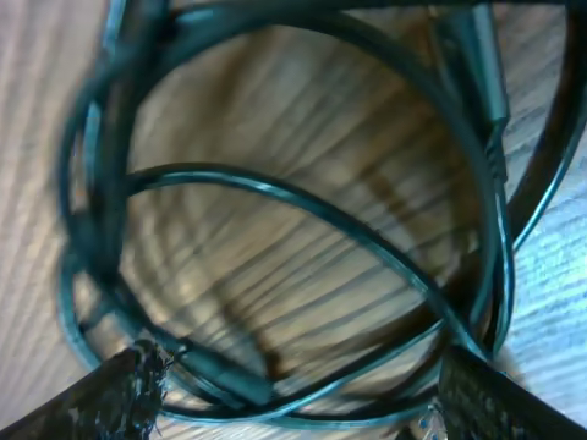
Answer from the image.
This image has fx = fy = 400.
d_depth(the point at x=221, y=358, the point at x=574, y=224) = 5.7cm
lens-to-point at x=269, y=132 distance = 10.3cm
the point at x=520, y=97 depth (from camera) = 8.3cm
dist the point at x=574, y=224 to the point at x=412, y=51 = 5.6cm
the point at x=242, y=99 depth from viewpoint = 10.1cm
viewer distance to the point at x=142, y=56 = 9.8cm
